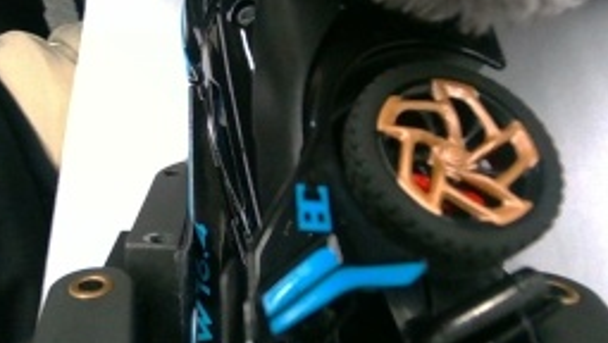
Operator: So how far away from us is the car at x=270, y=115 in this picture? Report lengths in inches. Answer in JSON.
Robot: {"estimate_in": 3.2}
Operator: Give the depth of pixel x=36, y=5 relative to the camera. Report lengths in inches. Answer in JSON.
Robot: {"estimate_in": 16.8}
Operator: quick q: pixel x=292, y=272 under 1.6 inches from the cam? Answer in JSON.
Robot: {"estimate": false}
Operator: Of pixel x=36, y=296 and pixel x=511, y=329, which is a longer way from the camera? Answer in JSON.
Robot: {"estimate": "pixel x=36, y=296"}
Operator: Tell me how far into the scene pixel x=170, y=206 sits, measured from the camera. Report lengths in inches. Answer in JSON.
Robot: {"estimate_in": 3.3}
